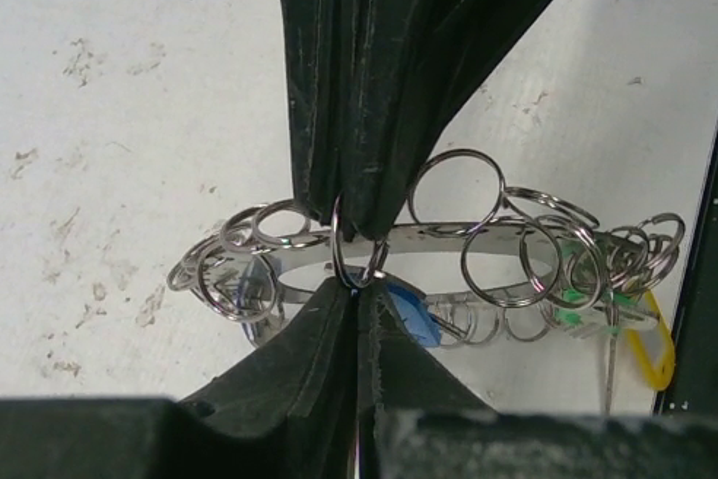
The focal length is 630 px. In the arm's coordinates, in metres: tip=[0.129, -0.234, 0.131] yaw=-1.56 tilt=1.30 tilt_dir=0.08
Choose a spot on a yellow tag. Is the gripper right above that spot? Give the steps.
Yellow tag: at (654, 355)
Going straight down, the gripper lands at: (357, 291)
Gap right in the picture ≈ 0.087 m
Gap up in the picture ≈ 0.006 m (measured parallel to the ground, though from here the point appears below the landing spot)
Picture right, in the arm's axes = (cos(yaw), sin(yaw)) = (cos(-1.56), sin(-1.56)) = (0.011, -1.000)
Picture up, in the arm's axes = (-sin(yaw), cos(yaw)) = (1.000, 0.011)
Move = gap right · picture right + gap up · picture up = 0.087 · (0.011, -1.000) + 0.006 · (1.000, 0.011) = (0.007, -0.087) m
Goal = tip + move = (0.129, -0.234) + (0.007, -0.087) = (0.136, -0.321) m
Length of the move = √(0.007² + (-0.087)²) = 0.087 m
Lined up (within 0.02 m)? 0.087 ≥ 0.02, so no
